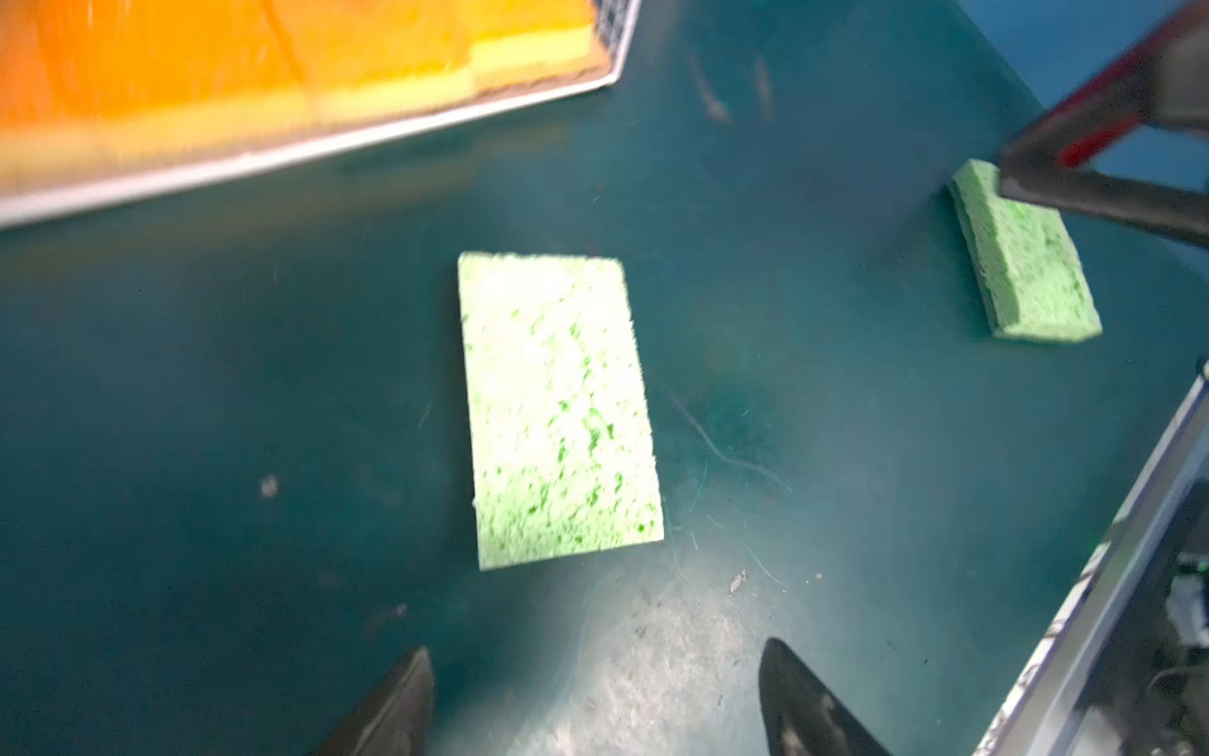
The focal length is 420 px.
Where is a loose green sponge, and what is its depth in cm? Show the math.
Position in the image: (556, 405)
Endpoints: (542, 255), (572, 554)
Size in pixels = √((572 − 542)² + (554 − 255)²) = 301 px
Actual size ≈ 11.4 cm
Distance = focal length × actual size / size in pixels = 420 × 11.4 / 301 = 15.9 cm
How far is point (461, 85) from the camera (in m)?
0.189
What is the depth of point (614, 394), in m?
0.174
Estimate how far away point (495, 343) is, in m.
0.166
